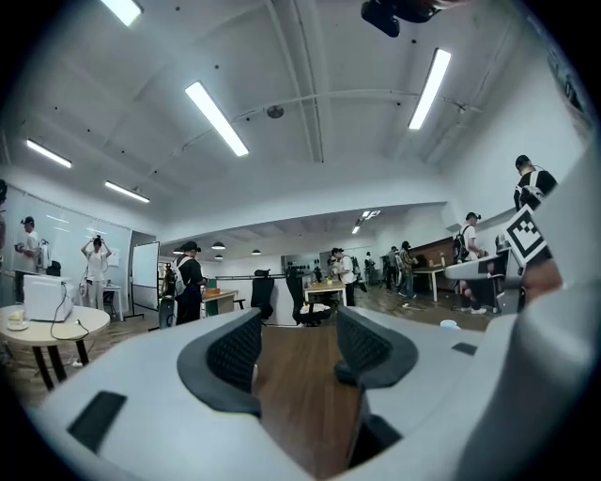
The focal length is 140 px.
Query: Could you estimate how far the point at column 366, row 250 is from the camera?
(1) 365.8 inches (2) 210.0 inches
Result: 2
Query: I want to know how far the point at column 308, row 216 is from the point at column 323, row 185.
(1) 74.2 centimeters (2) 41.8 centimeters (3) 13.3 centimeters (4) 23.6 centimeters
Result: 1
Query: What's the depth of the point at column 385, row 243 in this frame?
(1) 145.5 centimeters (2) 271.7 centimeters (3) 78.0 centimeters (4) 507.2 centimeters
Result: 4
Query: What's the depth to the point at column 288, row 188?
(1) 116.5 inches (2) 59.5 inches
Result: 1
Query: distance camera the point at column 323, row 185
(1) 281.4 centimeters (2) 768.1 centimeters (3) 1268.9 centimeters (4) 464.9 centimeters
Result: 1
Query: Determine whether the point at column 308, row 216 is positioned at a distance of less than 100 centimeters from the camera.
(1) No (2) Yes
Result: 1
